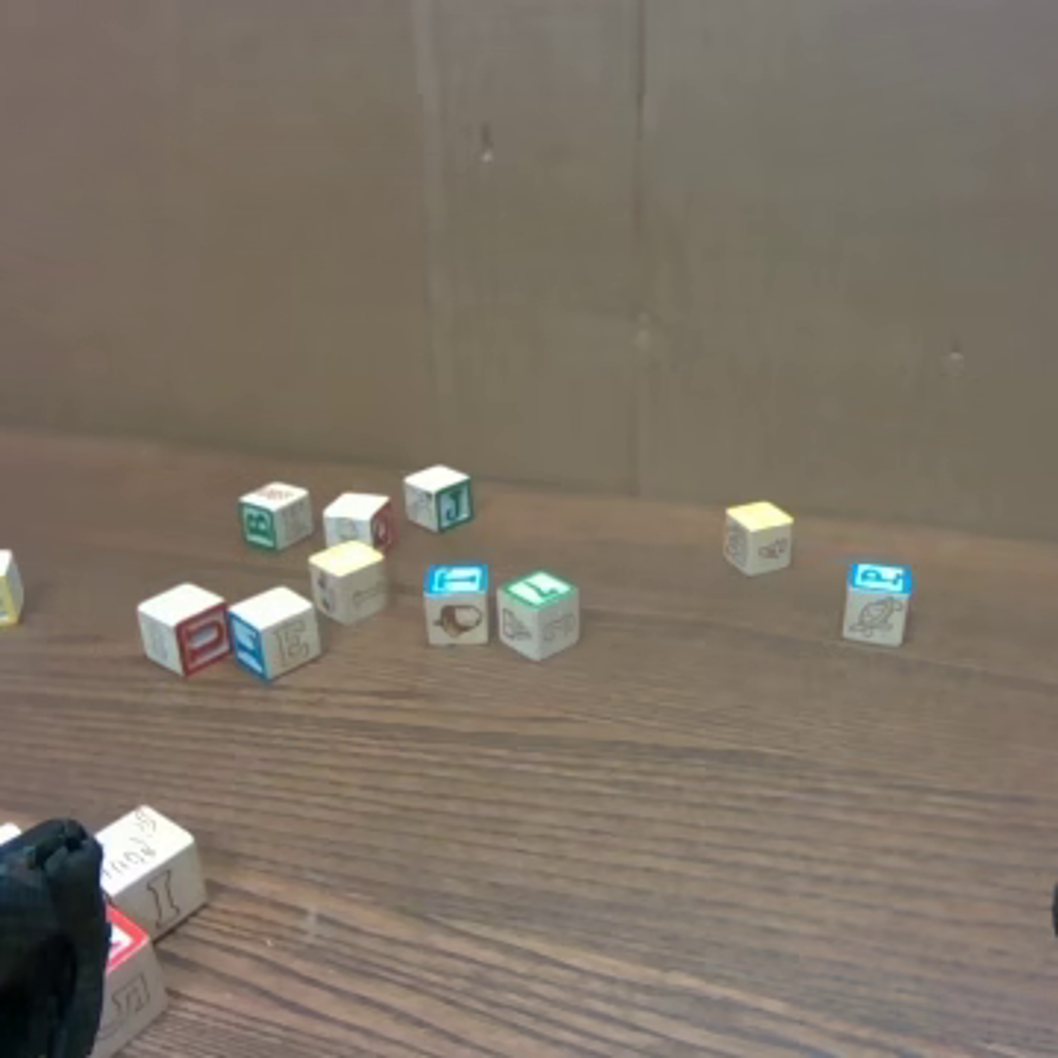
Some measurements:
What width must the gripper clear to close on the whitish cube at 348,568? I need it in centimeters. 3.8
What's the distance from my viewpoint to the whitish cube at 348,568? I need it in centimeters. 49.3
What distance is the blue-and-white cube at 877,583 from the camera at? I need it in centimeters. 46.9
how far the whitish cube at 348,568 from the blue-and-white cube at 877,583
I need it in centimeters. 26.8
